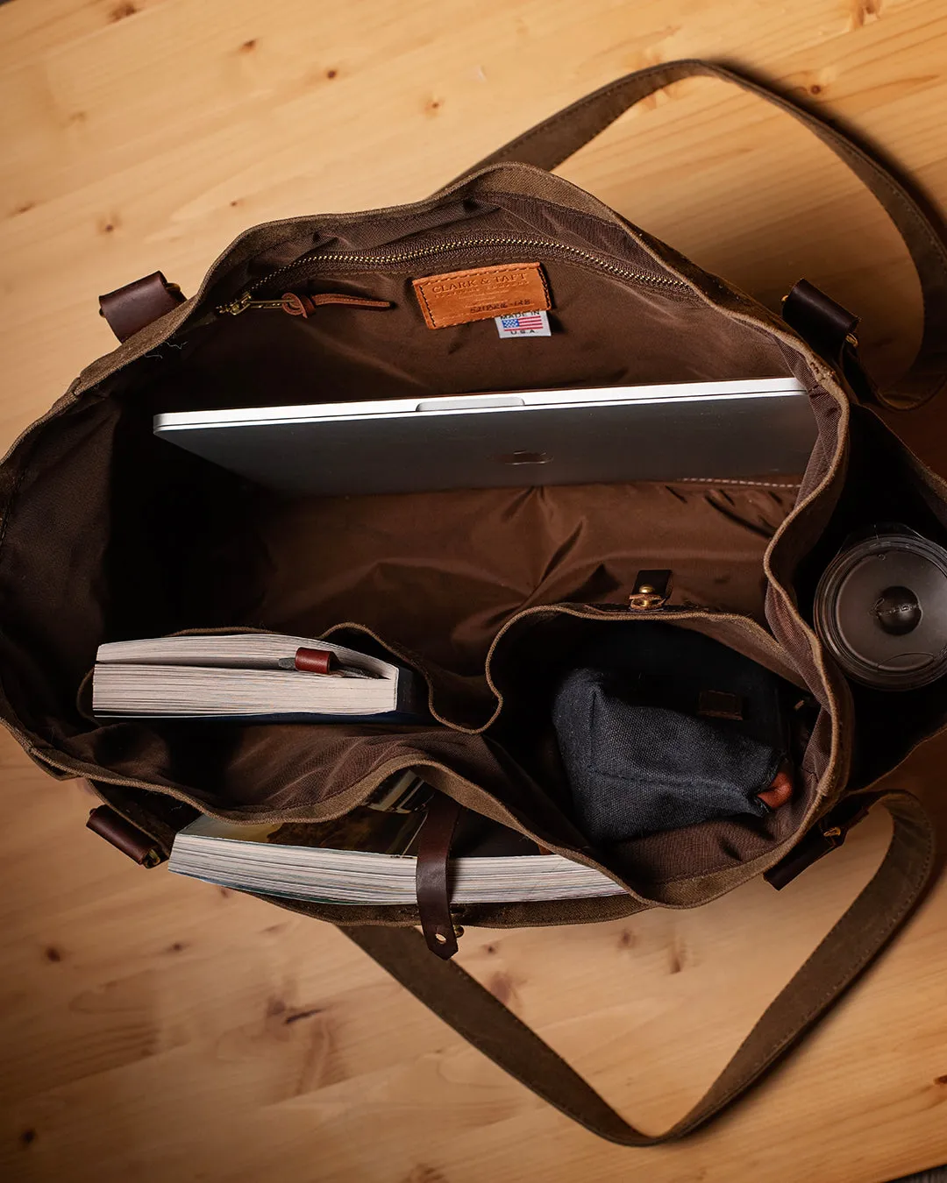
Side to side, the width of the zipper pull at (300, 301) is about 1 centimeter.
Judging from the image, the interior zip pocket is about 20 centimeters long.
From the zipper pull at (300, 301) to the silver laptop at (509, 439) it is 11 centimeters.
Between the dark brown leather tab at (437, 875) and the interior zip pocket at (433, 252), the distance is 27 centimeters.
